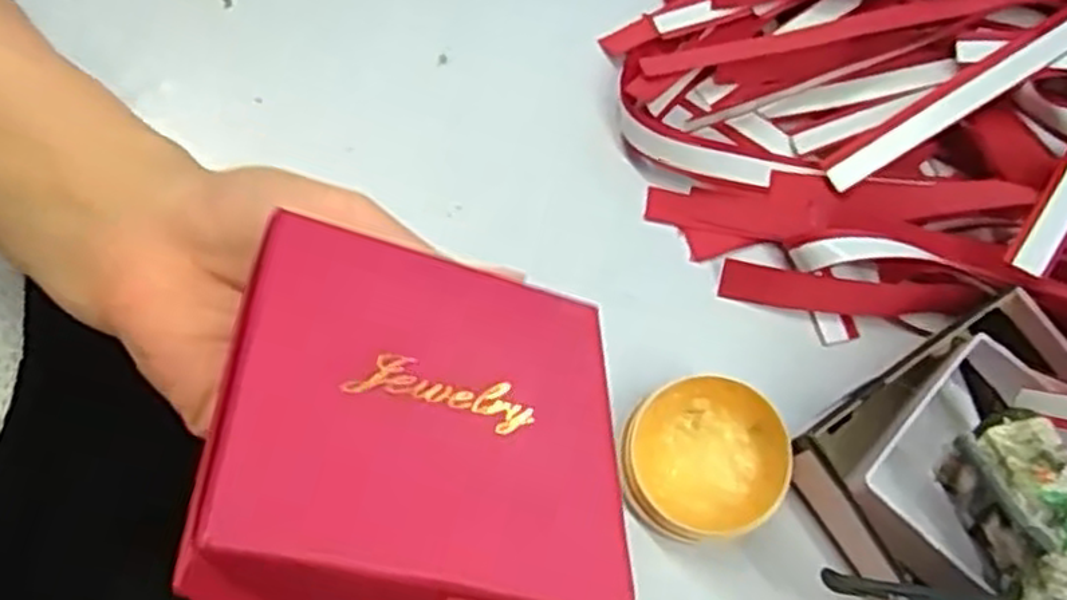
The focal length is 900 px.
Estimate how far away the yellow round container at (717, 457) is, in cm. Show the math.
Edge pixels: (620, 457), (793, 457)
Physical size ~ 5.9 cm
Size in pixels = 793 - 620 = 173 px
Distance = focal length * physical size / size in pixels = 900 * 5.9 / 173 = 30.7 cm
